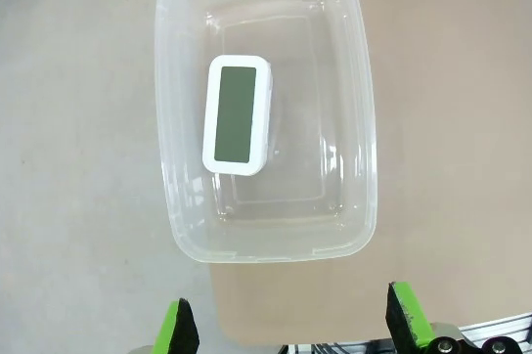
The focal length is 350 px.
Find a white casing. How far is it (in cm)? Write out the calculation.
Position in the image: (263, 88)
Opposite edges: (233, 174), (242, 55)
Size in pixels = √((242 − 233)² + (174 − 55)²) = 119 px
True size ≈ 13.6 cm
Distance from the camera = focal length × true size / size in pixels = 350 × 13.6 / 119 = 40.0 cm
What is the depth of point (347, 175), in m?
0.431
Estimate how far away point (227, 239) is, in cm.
39.0
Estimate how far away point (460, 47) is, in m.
0.389
